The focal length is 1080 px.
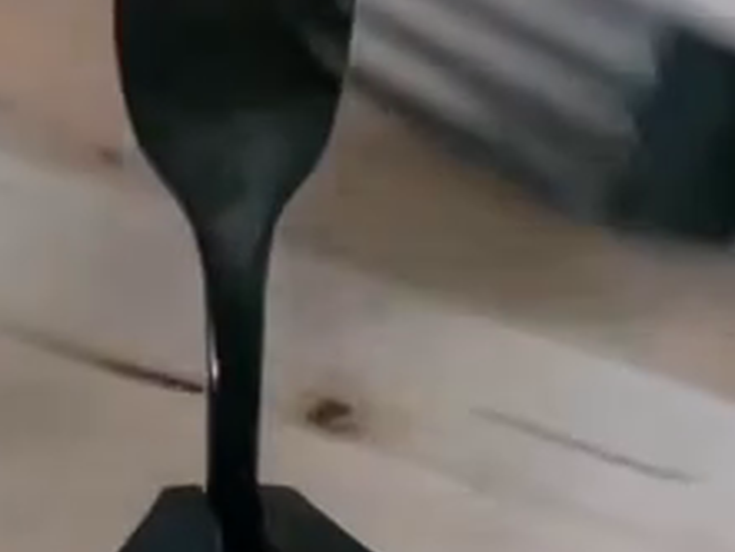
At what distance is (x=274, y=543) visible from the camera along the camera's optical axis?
0.09 meters

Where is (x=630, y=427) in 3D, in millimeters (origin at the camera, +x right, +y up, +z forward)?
(30, -18, 136)

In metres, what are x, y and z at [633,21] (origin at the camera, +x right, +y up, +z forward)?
(0.028, 0.028, 0.132)

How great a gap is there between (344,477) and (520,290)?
0.097ft

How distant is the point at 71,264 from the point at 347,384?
34mm

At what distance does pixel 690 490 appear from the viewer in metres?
0.14

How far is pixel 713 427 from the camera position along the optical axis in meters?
0.14

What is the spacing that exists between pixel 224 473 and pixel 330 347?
27 mm

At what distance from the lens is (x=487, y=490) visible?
0.13 m

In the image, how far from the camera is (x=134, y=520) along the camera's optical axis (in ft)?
0.39

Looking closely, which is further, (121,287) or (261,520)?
(121,287)

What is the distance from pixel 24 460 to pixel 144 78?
4.6 cm

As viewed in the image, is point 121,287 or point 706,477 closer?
point 121,287

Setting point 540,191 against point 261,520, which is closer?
point 261,520

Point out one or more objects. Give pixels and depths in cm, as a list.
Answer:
- black fork [231, 64]: 10.1 cm

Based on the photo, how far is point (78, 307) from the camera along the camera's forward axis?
0.12m

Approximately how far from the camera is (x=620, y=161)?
5.21 inches

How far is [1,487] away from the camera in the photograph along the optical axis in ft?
0.38
